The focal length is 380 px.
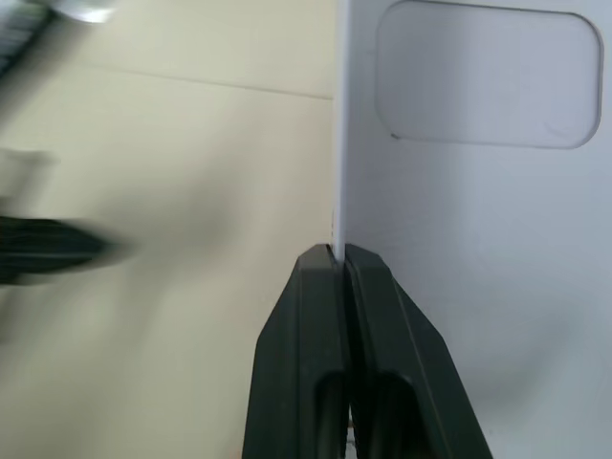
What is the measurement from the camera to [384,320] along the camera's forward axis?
0.215 ft

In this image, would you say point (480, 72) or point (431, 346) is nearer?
point (431, 346)

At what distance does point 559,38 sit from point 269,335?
13.4 cm

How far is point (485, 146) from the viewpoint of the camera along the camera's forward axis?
11.5cm

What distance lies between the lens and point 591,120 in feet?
0.393

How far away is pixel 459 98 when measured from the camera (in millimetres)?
117

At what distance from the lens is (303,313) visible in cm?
6.7

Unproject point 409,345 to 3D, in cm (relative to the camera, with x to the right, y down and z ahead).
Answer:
(1.8, 1.9, 6.3)

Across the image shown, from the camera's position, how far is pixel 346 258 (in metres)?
0.082

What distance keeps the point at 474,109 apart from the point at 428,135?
18mm

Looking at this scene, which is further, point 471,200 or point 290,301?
point 471,200

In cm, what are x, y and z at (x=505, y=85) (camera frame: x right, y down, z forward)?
(6.5, -4.6, 11.9)

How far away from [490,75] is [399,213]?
5.6cm

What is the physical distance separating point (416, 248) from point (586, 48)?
0.091 metres

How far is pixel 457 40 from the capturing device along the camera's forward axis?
0.386 ft

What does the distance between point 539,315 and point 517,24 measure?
9.2cm

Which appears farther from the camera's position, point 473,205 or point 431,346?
point 473,205

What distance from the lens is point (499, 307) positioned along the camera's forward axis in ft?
0.343

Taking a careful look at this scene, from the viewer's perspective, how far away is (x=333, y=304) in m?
0.069

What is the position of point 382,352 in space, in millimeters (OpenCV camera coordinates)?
(13, 20, 61)

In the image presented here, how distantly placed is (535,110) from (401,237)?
63mm
